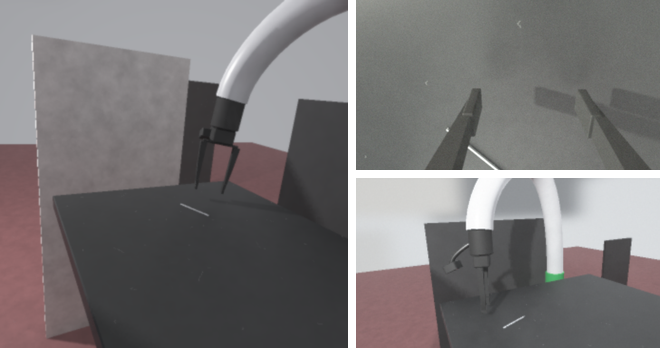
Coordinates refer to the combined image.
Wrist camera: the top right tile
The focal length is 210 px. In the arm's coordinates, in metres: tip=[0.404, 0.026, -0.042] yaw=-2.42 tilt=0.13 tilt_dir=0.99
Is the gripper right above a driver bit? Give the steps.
Driver bit: at (488, 161)
Where the gripper would land: (530, 82)
Gap right in the picture ≈ -0.037 m
Gap up in the picture ≈ -0.092 m
Picture right, in the arm's axes = (cos(yaw), sin(yaw)) = (cos(-2.42), sin(-2.42)) = (-0.751, -0.661)
Picture up, in the arm's axes = (-sin(yaw), cos(yaw)) = (0.661, -0.751)
Move = gap right × picture right + gap up × picture up = -0.037 × (-0.751, -0.661) + (-0.092) × (0.661, -0.751) = (-0.033, 0.094) m
Goal = tip + move = (0.404, 0.026) + (-0.033, 0.094) = (0.371, 0.120) m
Length of the move = √((-0.033)² + 0.094²) = 0.100 m
Lined up (within 0.02 m)? 0.100 ≥ 0.02, so no
